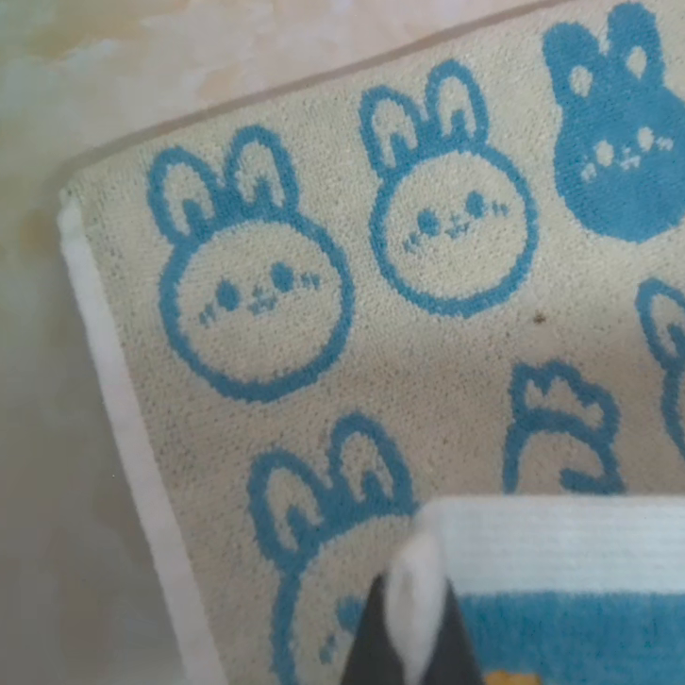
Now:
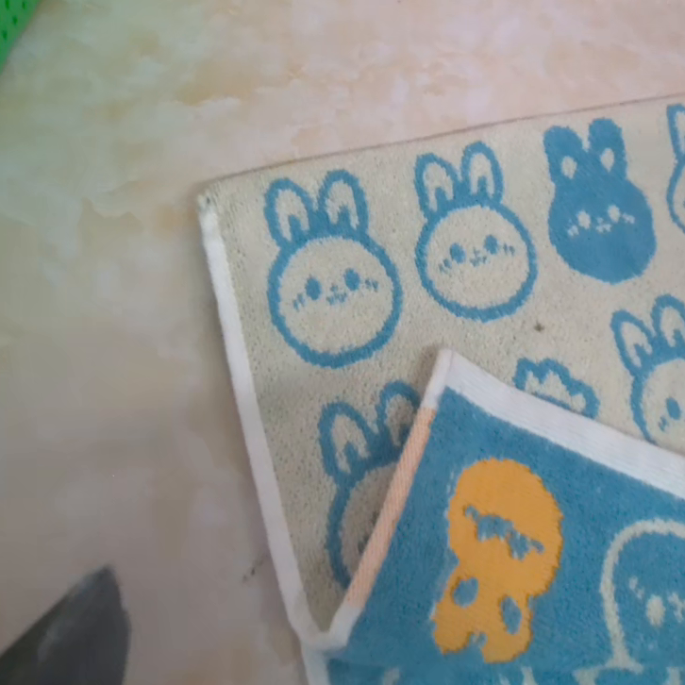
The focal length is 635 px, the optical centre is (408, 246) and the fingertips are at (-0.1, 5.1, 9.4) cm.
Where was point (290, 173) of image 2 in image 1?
[183, 140]
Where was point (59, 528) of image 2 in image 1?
out of view
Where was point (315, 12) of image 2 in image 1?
out of view
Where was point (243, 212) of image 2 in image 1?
[118, 201]
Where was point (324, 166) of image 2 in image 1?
[231, 123]
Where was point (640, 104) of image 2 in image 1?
out of view
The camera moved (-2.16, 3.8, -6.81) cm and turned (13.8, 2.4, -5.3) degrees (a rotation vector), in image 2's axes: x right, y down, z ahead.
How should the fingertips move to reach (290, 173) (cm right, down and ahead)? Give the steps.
Match in image 1: (183, 140)
Lens distortion: small
With the camera's turn undone = (183, 140) rotated by (-13.8, -2.4, 5.3) degrees = (160, 272)
Parallax in x = 160 - 290 = -130 px
Pixels from centre = 160 - 408 = -248 px
Depth = (focal length * move right - pixels from centre * move ahead) / parallax = (635 * (-2.16) - (-248) * (-6.81)) / (-130) = (-1371.6 - 1688.88) / (-130) = -3060.48 / (-130) = 23.5 cm
Right of the camera ~ -4.4 cm
Down from the camera ~ -2.5 cm
From the fingertips = (right, down, depth) - fingertips = (-4.4, -2.5, 23.5) - (-0.1, 5.1, 9.4) = (-4.3, -7.6, 14.1) cm
Would closing now pinch that exact spot? no
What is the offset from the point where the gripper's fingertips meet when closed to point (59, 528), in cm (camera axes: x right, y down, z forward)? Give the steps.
Match in image 1: out of view, so can't triangulate
Estimated depth ~ 18.8 cm
Right of the camera ~ -10.3 cm
Down from the camera ~ 7.8 cm
From the fingertips = (right, down, depth) - fingertips = (-10.3, 7.8, 18.8) - (-0.1, 5.1, 9.4) = (-10.2, 2.7, 9.4) cm
Would closing now pinch that exact spot? no
